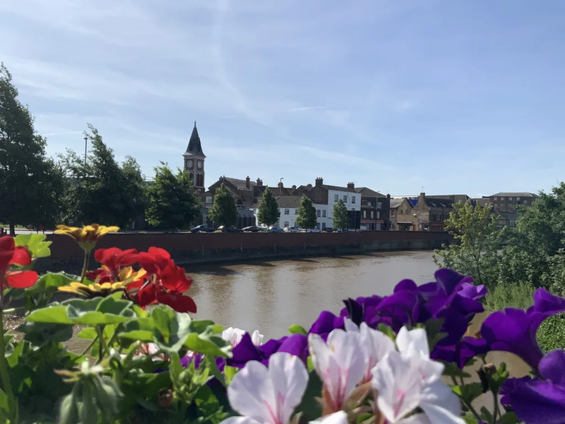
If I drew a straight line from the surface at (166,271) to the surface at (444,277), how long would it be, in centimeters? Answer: 20.5
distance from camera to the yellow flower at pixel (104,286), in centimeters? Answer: 46.3
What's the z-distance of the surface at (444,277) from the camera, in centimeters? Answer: 46.5
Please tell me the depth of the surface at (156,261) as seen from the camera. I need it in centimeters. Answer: 46.6
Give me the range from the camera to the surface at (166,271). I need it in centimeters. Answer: 46.6
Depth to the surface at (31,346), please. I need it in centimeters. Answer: 46.4
